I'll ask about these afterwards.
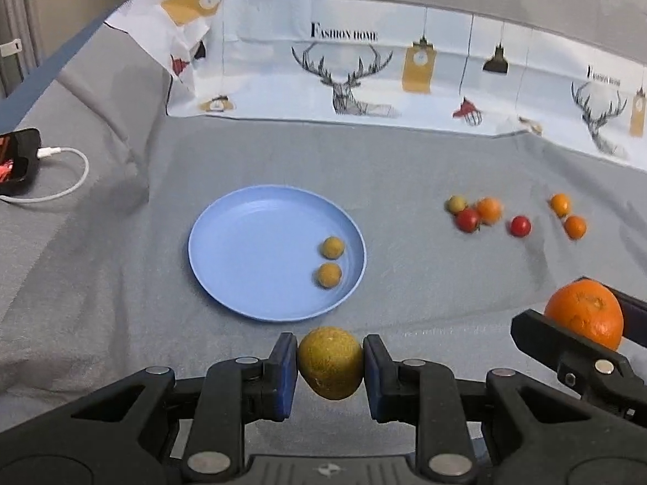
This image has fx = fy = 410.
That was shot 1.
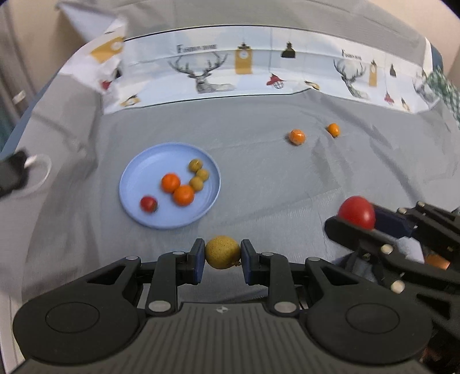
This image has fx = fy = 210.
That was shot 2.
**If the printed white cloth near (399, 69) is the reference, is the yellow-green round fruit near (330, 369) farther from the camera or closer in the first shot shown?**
closer

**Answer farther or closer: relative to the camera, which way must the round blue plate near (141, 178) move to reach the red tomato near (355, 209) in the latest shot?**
closer

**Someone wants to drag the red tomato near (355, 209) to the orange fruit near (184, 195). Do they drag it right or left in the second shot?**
left

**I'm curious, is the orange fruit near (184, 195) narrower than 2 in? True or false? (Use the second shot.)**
true

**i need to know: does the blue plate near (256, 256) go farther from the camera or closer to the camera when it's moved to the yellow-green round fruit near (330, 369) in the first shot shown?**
closer

